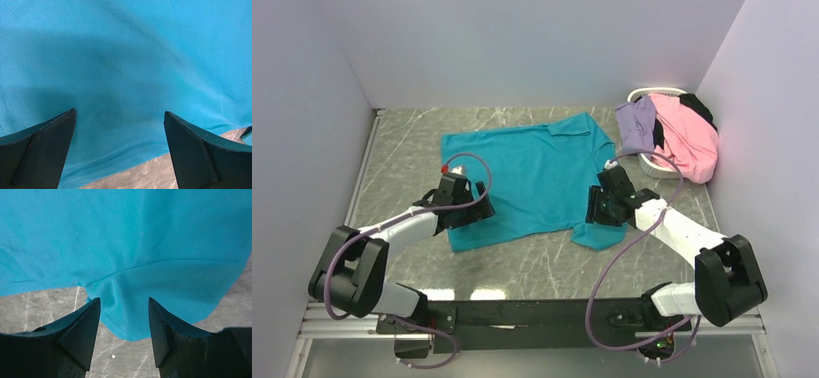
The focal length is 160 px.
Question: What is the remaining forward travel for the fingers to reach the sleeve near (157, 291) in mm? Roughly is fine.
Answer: About 31 millimeters.

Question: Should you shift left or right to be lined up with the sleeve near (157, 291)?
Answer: Right.

